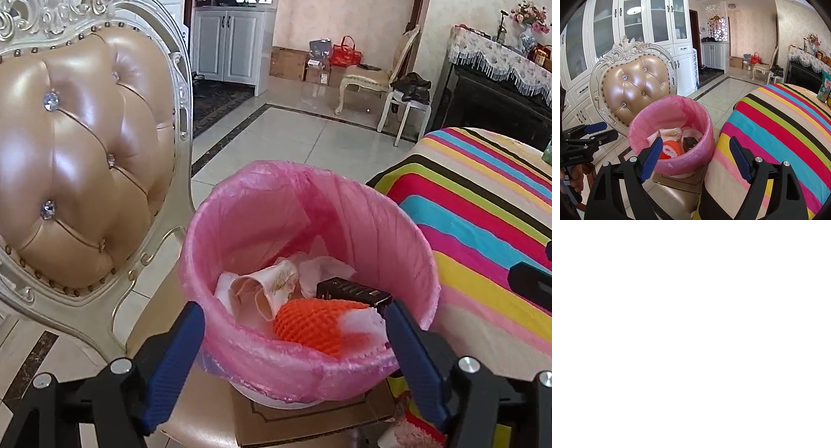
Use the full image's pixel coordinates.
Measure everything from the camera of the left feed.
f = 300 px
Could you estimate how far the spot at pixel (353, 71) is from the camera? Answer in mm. The spot at pixel (353, 71) sits about 2625mm away.
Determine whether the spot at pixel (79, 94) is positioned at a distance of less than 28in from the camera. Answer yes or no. Yes.
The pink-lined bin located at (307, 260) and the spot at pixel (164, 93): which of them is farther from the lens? The more distant is the spot at pixel (164, 93).
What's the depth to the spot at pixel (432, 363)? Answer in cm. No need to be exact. Roughly 7cm from the viewpoint.
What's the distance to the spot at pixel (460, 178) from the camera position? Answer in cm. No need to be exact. I'd say 48cm.
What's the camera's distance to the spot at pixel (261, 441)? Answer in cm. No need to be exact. I'd estimate 31cm.
